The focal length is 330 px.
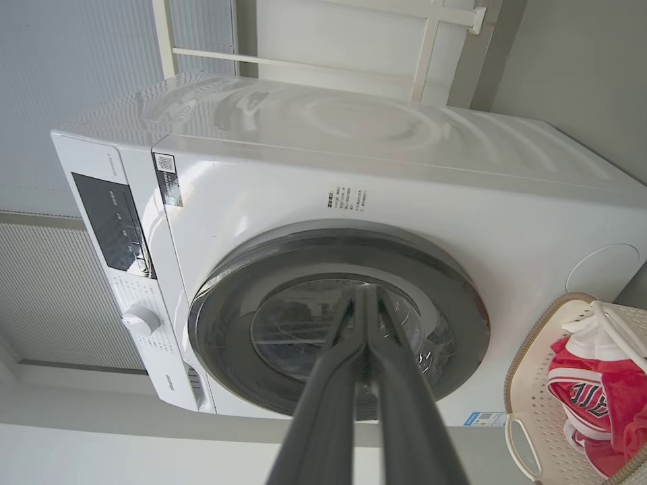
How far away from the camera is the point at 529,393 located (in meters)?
0.482

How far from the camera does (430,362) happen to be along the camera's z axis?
0.524 meters

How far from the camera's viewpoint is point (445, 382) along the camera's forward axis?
52.7cm

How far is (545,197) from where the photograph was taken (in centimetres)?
36.9
